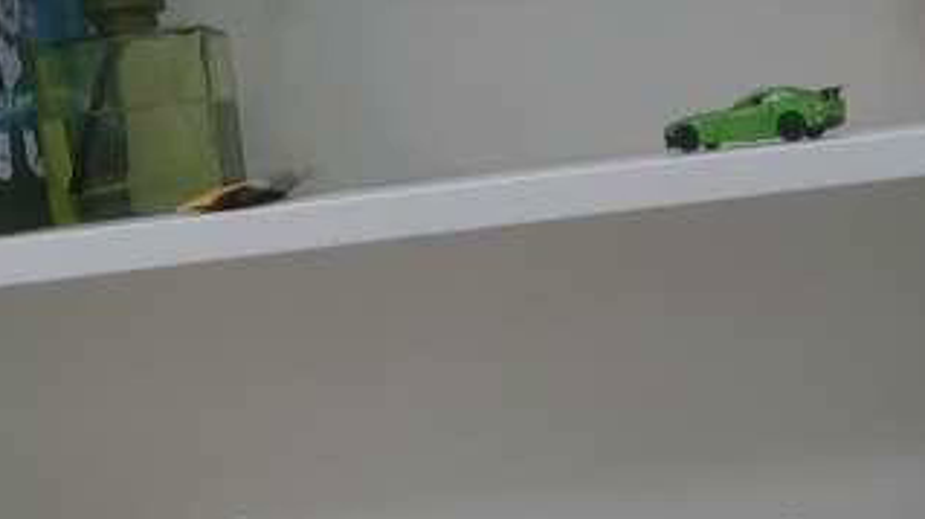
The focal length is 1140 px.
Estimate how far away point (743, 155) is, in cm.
44.9
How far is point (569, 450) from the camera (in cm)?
70.6
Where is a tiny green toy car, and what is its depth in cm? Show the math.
Position in the image: (755, 117)
Edge pixels: (666, 129), (844, 106)
Span in pixels = sqrt((844 - 666)**2 + (129 - 106)**2) = 179 px
Actual span ~ 8.0 cm
Distance from the camera = focal length * actual span / span in pixels = 1140 * 8.0 / 179 = 50.9 cm
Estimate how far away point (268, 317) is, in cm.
69.2
